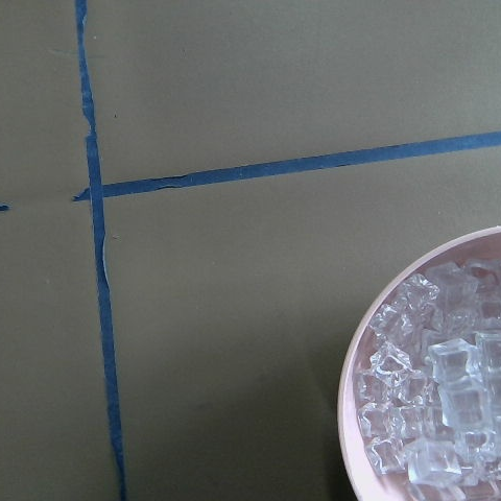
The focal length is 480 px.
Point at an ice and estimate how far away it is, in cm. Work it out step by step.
Pixel: (385, 451)
Endpoints: (383, 439), (386, 473)
Apparent size = sqrt((386 - 383)**2 + (473 - 439)**2) = 34 px
Real size ~ 2.0 cm
Distance = focal length * real size / apparent size = 480 * 2.0 / 34 = 28.2 cm
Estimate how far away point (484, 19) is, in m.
0.35
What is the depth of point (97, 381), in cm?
37.6
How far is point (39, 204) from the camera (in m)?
0.39
